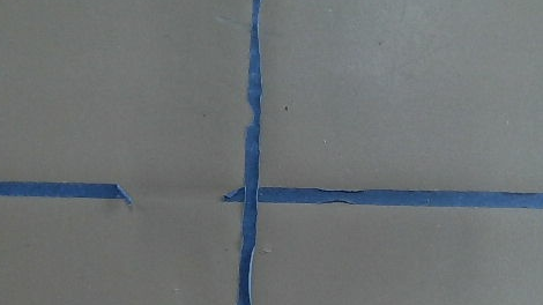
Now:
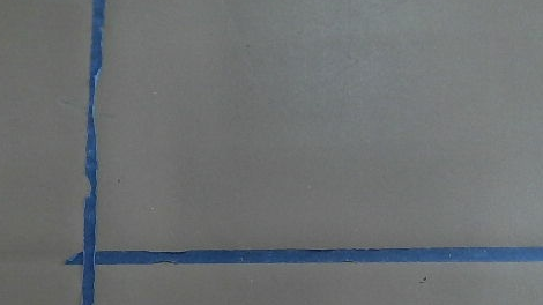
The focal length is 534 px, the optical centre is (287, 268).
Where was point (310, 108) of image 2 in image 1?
[510, 32]
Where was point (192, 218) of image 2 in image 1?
[371, 154]
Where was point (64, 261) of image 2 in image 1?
[221, 197]
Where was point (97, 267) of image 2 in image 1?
[260, 205]
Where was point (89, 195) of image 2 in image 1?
[252, 124]
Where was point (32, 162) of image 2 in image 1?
[186, 84]
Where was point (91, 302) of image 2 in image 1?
[253, 244]
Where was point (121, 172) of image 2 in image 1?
[289, 99]
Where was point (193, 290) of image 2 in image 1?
[370, 234]
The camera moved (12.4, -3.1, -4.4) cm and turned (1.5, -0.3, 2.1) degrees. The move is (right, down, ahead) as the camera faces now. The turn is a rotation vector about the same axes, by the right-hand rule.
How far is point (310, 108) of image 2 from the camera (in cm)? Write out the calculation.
Same point in image 1: (510, 32)
Lens distortion: small
With the camera's turn undone = (510, 32) rotated by (-1.5, 0.3, -2.1) degrees = (502, 40)
Disparity in x = 502 - 310 = 192 px
Pixels from centre = 502 - 287 = 215 px
Depth = (focal length * move right - pixels from centre * move ahead) / disparity = (534 * 12.4 - 215 * (-4.4)) / 192 = (6621.6 - (-946)) / 192 = 7567.6 / 192 = 39.4 cm
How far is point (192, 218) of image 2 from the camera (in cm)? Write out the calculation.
Same point in image 1: (371, 154)
Lens distortion: small
With the camera's turn undone = (371, 154) rotated by (-1.5, 0.3, -2.1) degrees = (369, 165)
Disparity in x = 369 - 192 = 177 px
Pixels from centre = 369 - 287 = 82 px
Depth = (focal length * move right - pixels from centre * move ahead) / disparity = (534 * 12.4 - 82 * (-4.4)) / 177 = (6621.6 - (-360.8)) / 177 = 6982.4 / 177 = 39.4 cm
